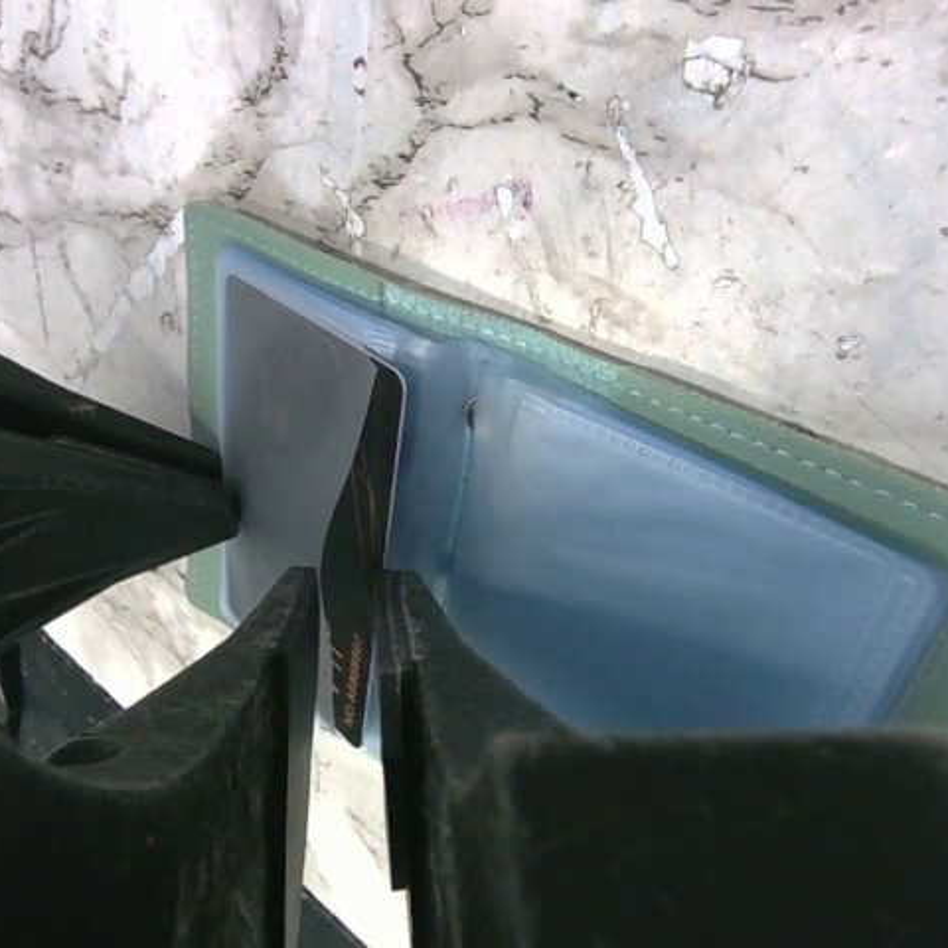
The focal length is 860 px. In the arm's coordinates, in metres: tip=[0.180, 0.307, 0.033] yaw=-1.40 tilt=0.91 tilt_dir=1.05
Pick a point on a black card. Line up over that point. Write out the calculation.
Black card: pixel (356, 534)
Where the gripper would land: (406, 560)
Offset right in the image ~ -0.011 m
Offset up in the image ~ 0.003 m
Image right, in the arm's axes = (cos(yaw), sin(yaw)) = (cos(-1.40), sin(-1.40)) = (0.170, -0.985)
Image up, in the arm's axes = (-sin(yaw), cos(yaw)) = (0.985, 0.170)
Move = offset right * image right + offset up * image up = -0.011 * (0.170, -0.985) + 0.003 * (0.985, 0.170) = (0.001, 0.011) m
Target = tip + move = (0.180, 0.307) + (0.001, 0.011) = (0.181, 0.318) m
Distance to move = sqrt(0.001**2 + 0.011**2) = 0.011 m
Already lined up (within 0.02 m)? 0.011 < 0.02, so yes
